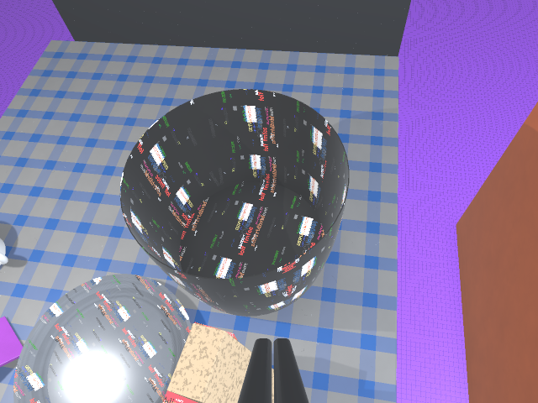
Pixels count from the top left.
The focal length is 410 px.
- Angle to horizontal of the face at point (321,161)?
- Approximately 86°
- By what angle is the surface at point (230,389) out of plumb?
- Approximately 15°
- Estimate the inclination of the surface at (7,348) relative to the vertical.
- Approximately 60°
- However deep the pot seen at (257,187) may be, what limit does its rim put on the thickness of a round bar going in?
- Approximately 25.2 centimeters
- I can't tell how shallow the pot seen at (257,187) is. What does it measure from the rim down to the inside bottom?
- Approximately 18.4 centimeters
